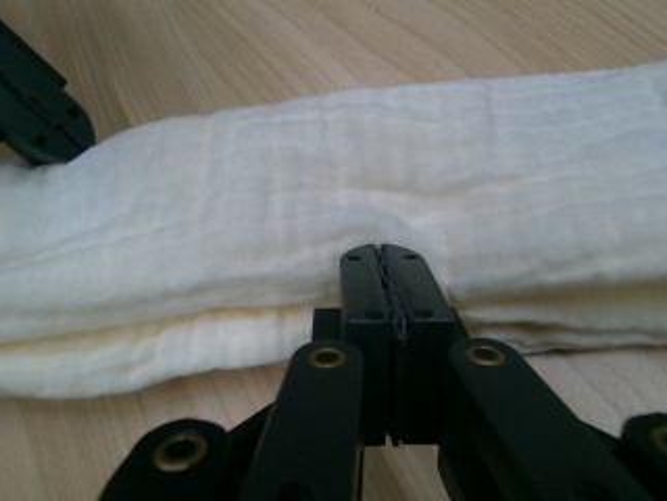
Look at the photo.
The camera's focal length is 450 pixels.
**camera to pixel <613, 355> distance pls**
10.3 cm

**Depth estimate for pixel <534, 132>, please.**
10.1 cm

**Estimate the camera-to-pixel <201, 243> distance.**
9.6 cm

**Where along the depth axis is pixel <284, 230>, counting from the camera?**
9.8 cm

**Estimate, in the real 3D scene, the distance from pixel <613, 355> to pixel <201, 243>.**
9.6 cm

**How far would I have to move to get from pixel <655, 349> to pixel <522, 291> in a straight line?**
4.5 cm

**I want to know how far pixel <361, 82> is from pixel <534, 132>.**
6.6 cm

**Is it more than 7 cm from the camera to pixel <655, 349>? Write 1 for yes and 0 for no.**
1

